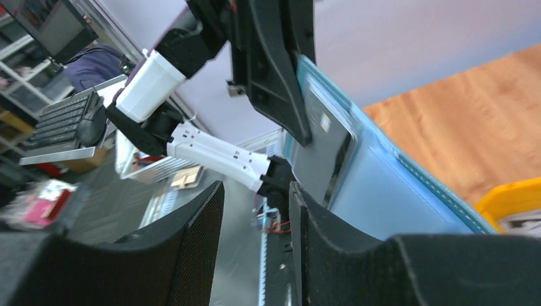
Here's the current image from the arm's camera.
How far do I need to slide sideways to line up with the card holder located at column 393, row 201 (centimetres)? Count left as positive.
-6.9
Distance of the card holder from the lens (centimetres)?
13.8
